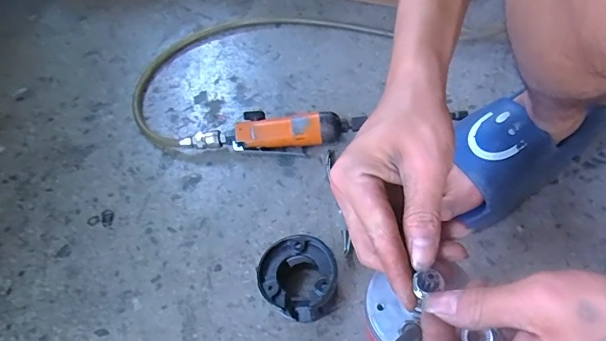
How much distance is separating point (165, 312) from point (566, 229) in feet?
1.496

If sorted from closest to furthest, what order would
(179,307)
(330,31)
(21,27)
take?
(179,307), (330,31), (21,27)

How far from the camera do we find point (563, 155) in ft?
1.584

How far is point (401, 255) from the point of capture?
0.247m

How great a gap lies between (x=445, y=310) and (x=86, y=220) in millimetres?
475

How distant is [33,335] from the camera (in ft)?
1.597

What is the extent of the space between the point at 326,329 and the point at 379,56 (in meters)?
0.406

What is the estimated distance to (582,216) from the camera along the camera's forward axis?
46.9 centimetres

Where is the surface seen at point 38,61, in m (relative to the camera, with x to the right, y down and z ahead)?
(-0.422, -0.174, 0.747)

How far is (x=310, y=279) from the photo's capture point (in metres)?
0.467

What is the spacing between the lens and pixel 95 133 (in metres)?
0.636

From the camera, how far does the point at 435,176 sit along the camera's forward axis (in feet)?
0.811

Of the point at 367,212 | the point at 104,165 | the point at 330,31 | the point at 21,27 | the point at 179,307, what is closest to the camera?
the point at 367,212

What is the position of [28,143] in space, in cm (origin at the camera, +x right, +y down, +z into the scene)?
(-38.1, -3.7, 64.6)

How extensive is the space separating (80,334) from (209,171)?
0.747 feet

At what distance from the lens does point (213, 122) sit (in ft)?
2.030

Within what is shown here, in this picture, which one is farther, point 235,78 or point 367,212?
point 235,78

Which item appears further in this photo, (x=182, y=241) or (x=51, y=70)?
(x=51, y=70)

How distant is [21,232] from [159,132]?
0.668ft

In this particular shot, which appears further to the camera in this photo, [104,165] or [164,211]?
[104,165]

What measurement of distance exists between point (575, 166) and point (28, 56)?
33.23 inches

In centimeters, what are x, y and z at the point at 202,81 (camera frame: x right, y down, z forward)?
(-14.7, -13.2, 66.8)

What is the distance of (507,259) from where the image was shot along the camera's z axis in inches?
17.63
